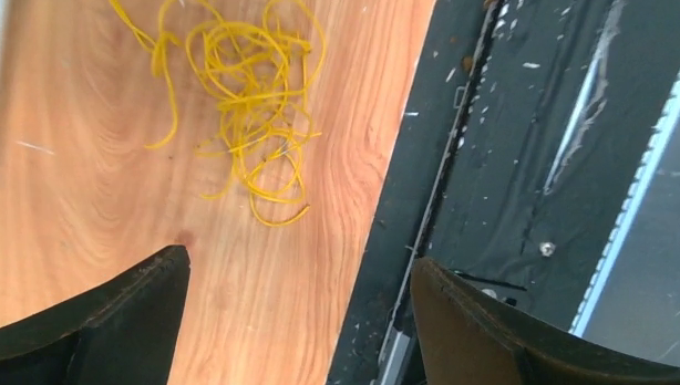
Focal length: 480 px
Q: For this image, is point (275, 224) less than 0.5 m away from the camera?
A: yes
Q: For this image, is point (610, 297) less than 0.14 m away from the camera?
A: no
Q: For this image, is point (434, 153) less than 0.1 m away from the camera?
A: no
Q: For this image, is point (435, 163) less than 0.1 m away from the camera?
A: no
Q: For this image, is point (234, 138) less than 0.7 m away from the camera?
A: yes
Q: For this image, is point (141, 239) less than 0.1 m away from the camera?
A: no
